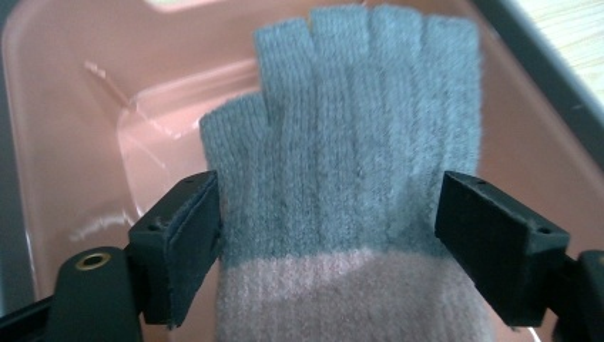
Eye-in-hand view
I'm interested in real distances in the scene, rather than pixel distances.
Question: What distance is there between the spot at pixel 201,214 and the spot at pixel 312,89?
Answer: roughly 68 millimetres

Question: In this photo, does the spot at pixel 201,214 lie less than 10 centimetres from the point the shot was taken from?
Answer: yes

